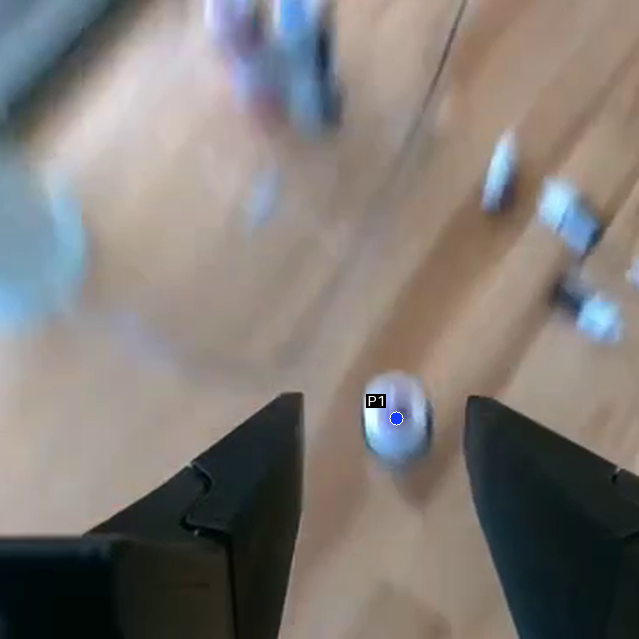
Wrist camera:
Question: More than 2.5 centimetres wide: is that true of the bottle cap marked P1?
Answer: yes

